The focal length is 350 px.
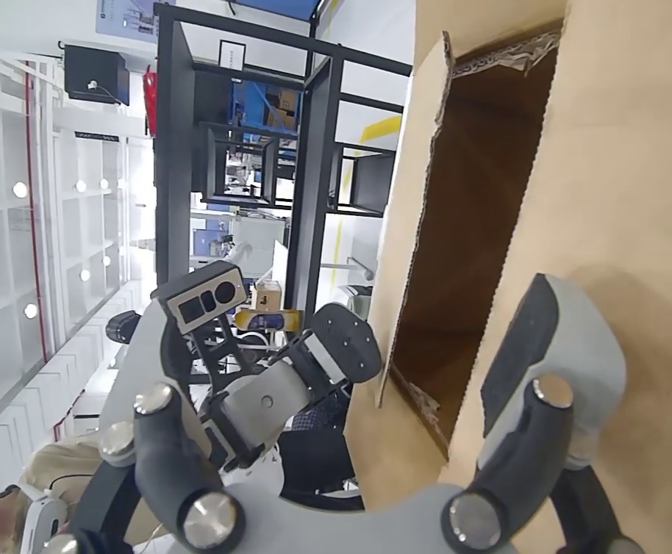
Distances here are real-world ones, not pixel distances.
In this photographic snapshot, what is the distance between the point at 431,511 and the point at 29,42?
4.39 meters

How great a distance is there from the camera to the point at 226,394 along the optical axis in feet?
0.81

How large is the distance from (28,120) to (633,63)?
5.67 m

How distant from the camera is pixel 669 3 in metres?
0.09

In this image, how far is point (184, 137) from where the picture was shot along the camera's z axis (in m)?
0.83

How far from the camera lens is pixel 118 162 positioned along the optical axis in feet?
15.63

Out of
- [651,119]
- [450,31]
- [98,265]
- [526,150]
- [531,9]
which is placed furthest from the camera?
[98,265]

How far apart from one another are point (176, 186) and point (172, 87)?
20.0 centimetres

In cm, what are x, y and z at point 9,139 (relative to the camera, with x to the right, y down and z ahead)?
(-371.3, -154.0, 401.9)

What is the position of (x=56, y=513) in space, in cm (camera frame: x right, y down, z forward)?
(-57.8, 49.3, 75.0)

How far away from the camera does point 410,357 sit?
0.33m

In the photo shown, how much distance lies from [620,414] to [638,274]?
0.05 m

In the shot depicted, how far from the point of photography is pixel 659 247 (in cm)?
9.7

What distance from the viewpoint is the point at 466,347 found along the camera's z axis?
35.0cm

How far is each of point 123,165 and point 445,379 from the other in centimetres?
555.4

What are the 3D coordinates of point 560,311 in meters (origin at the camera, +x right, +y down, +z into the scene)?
(0.052, 0.009, 0.080)

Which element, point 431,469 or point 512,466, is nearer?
point 512,466

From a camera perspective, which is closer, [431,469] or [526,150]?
[431,469]

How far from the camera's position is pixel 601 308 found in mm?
114

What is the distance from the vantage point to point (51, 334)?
4579mm

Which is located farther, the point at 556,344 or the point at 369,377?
the point at 369,377

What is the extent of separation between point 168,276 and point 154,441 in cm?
75.3

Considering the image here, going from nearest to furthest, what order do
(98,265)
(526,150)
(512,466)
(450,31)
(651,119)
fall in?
(512,466), (651,119), (450,31), (526,150), (98,265)
